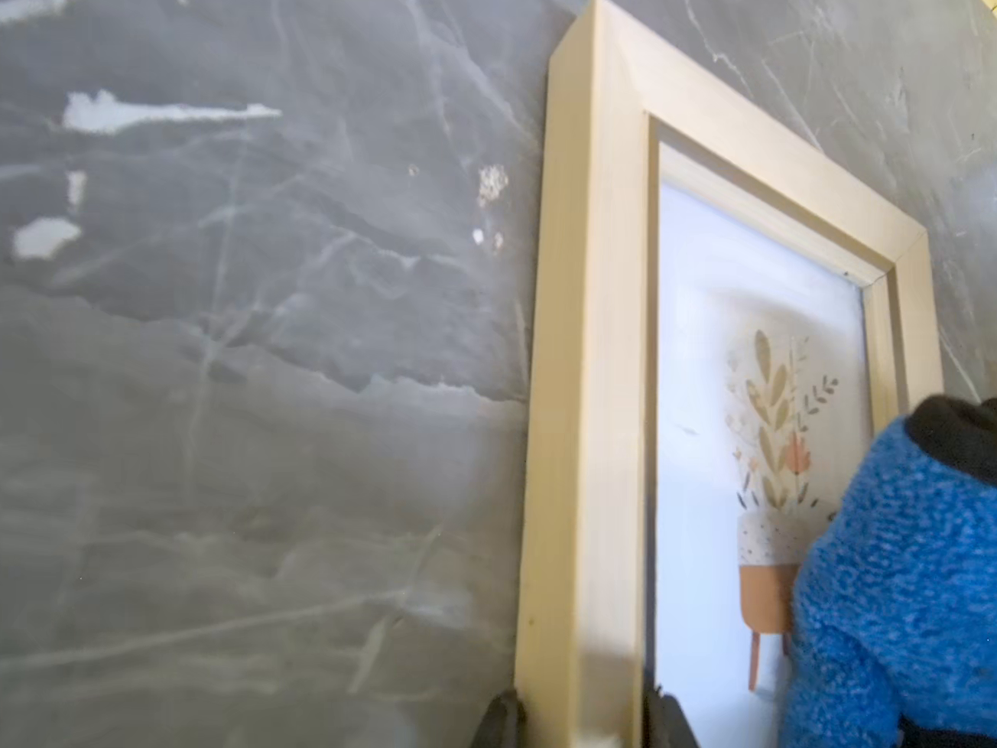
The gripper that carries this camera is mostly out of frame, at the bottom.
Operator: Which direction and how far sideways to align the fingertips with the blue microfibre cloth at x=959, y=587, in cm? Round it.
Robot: Right 7 centimetres
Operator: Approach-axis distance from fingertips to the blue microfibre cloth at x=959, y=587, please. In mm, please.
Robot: 11 millimetres
